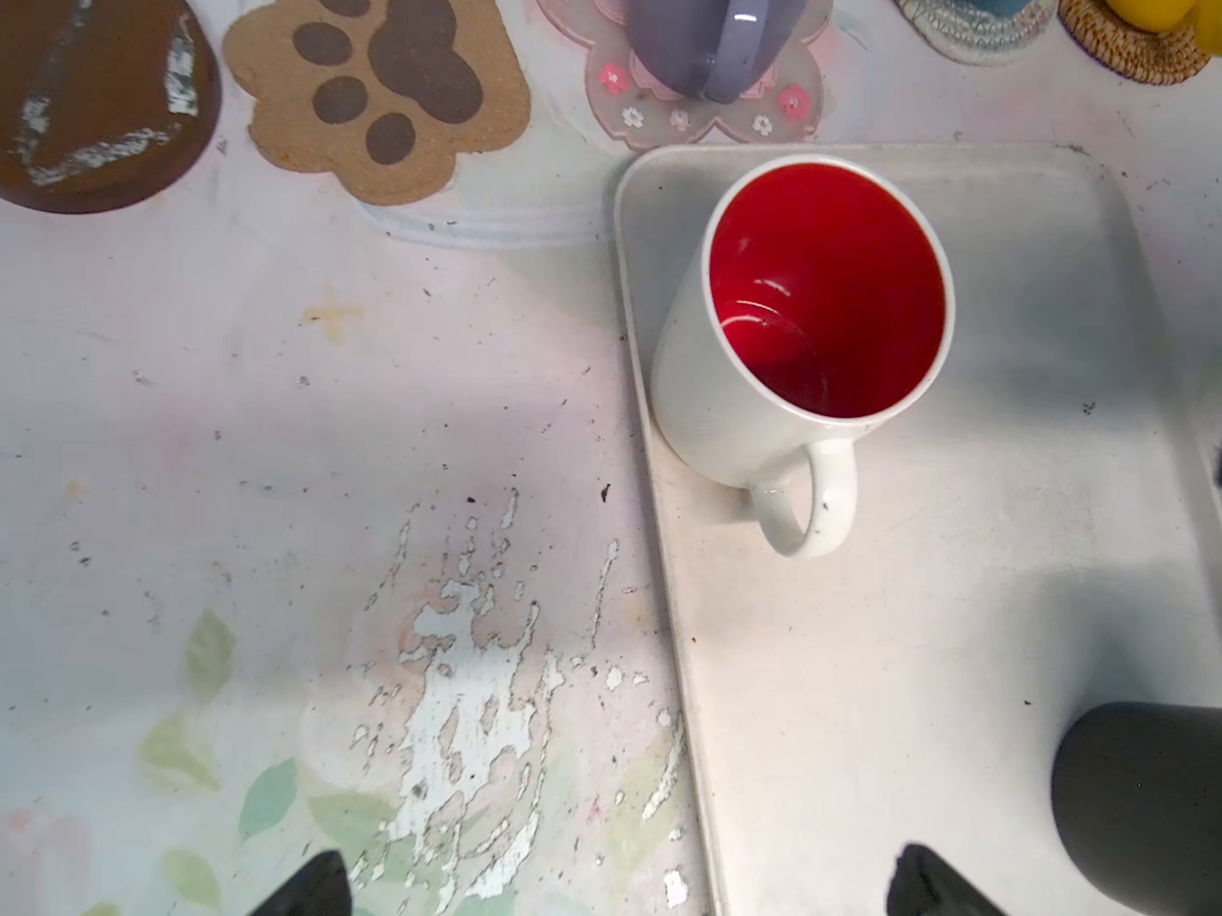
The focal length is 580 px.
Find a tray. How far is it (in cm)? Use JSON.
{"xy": [893, 672], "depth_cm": 24.6}
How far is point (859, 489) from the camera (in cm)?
25.6
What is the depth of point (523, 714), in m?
0.22
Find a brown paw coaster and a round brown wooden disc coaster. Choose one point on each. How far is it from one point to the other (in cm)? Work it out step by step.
Brown paw coaster: at (378, 72), depth ~ 24.9 cm
Round brown wooden disc coaster: at (58, 82), depth ~ 22.2 cm
Gap across the image ~ 11.3 cm
Depth gap = 24.9 - 22.2 = 2.7 cm
Distance = sqrt(gap across the image**2 + depth gap**2) = sqrt(11.3**2 + 2.7**2) = 11.6 cm
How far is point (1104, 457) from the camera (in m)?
0.28
